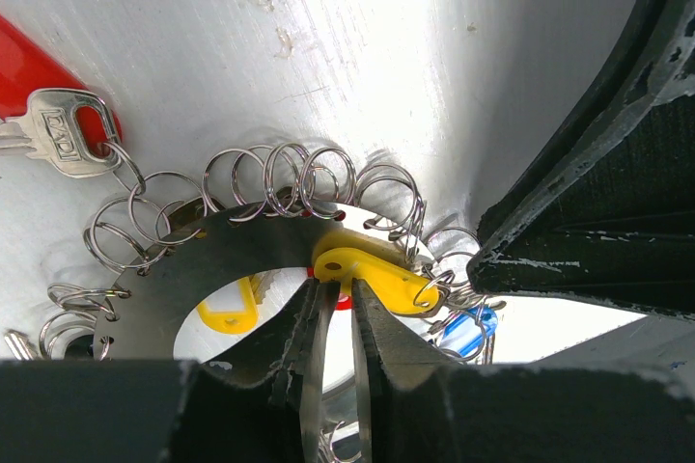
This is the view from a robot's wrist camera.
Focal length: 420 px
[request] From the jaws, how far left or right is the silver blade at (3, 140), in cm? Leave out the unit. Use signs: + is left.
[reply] +9.1
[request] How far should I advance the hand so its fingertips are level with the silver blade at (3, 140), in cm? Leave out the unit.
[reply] 1.0
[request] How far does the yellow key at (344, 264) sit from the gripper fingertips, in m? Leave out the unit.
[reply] 0.012
